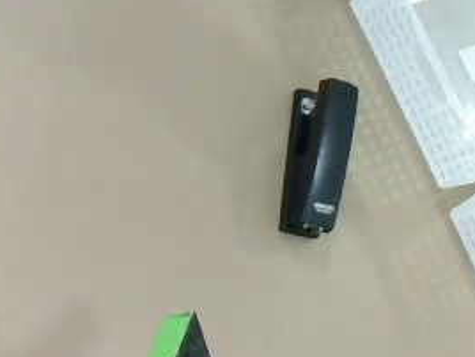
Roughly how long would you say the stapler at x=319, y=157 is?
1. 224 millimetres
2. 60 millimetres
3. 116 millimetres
3
